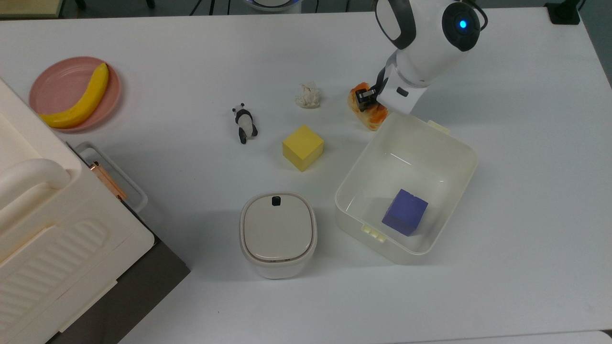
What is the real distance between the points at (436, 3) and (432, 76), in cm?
12.4
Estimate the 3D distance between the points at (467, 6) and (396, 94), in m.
0.180
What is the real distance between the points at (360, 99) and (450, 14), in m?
0.272
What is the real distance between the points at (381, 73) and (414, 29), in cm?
16.1
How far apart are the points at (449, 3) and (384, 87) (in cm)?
17.4
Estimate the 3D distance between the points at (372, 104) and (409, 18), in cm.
25.8
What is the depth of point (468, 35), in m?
0.629
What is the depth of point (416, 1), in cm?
64.9
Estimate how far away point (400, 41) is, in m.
0.691
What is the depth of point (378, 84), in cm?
83.4
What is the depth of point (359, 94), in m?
0.858
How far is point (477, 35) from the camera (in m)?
0.639
